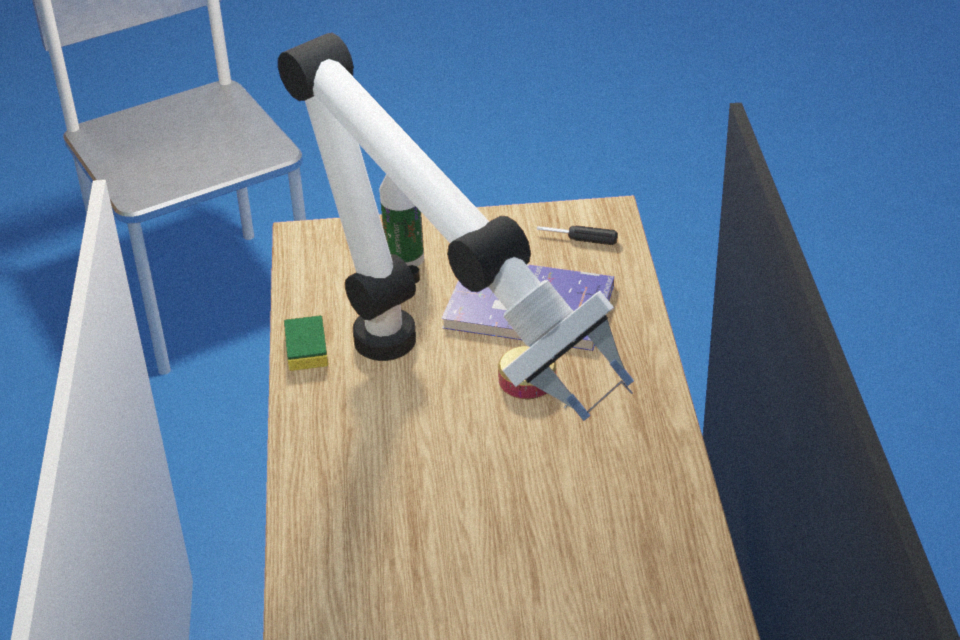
**Question:** Please tell me whether the spot at pixel <678, 102> or the bottle @ <401, 224> is farther from the camera.
**Answer:** the spot at pixel <678, 102>

**Question:** At what distance from the camera does the screwdriver @ <587, 234> appear in metres? Round it.
**Answer:** 2.6 metres

**Question:** Which object has the greater depth, the spot at pixel <309, 193> or the sponge @ <305, 343>?
**Answer:** the spot at pixel <309, 193>

**Question:** Along the viewing direction, how far away is the spot at pixel <397, 267> in metres? Round it.
**Answer:** 2.3 metres

**Question:** what depth is the spot at pixel <385, 324> at
Use metres. Round it.
**Answer:** 2.3 metres

**Question:** Is the camera more than 1.3 metres away from the spot at pixel <382, 193>?
**Answer:** yep

**Question:** Estimate how far from the lens the spot at pixel <558, 271> is. Use metres. Round it.
**Answer:** 2.5 metres

